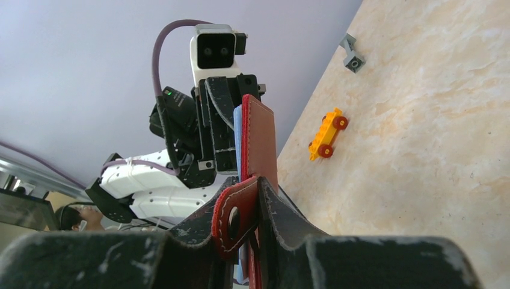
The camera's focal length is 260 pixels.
[request] How far to go forward till I'm level with the small yellow toy car at (x=335, y=123), in cm? Just the number.
[reply] 29.2
[request] From the jaws, how far left or right is the small yellow toy car at (x=335, y=123), in cm? Just the number. Count right as positive.
[reply] +16.6
